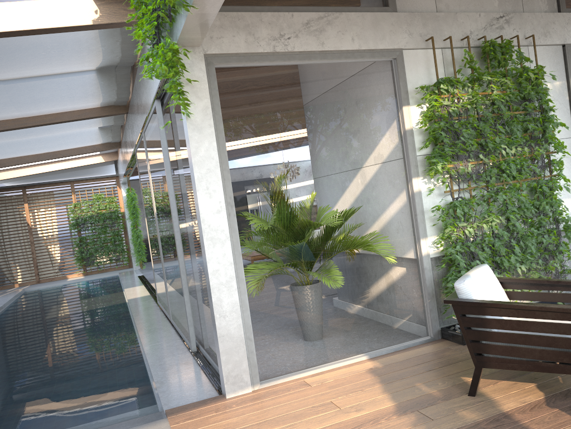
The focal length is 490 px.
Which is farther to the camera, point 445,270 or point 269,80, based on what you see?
point 445,270

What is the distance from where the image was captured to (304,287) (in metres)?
4.11

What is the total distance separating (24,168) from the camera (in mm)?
14225

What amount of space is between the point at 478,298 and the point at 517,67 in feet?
8.38

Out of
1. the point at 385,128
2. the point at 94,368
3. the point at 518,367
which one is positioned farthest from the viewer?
the point at 94,368

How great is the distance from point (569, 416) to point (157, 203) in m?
5.15

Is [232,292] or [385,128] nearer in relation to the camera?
[232,292]

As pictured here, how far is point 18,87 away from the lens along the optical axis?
269 inches

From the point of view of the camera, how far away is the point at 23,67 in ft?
18.8

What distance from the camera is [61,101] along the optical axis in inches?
300

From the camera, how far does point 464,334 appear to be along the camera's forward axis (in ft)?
10.6

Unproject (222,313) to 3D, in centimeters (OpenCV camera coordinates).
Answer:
(-49, 76, 381)

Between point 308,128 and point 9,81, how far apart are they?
4711 mm

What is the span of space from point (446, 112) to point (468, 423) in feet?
8.77

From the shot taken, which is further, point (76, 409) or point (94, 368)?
point (94, 368)

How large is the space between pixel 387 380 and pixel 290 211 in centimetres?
151

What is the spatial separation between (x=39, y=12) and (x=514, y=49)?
4.47 m

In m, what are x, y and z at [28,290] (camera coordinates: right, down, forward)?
(-7.57, 2.22, 14.55)

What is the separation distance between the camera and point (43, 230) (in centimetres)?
1567

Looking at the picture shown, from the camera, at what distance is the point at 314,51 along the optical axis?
4.15 m

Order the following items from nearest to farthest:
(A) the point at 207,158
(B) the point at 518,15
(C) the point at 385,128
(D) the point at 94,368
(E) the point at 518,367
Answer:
(E) the point at 518,367, (A) the point at 207,158, (C) the point at 385,128, (B) the point at 518,15, (D) the point at 94,368

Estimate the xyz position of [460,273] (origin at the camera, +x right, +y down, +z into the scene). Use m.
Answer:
(1.56, 0.52, 4.40)

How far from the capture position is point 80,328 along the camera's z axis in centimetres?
782
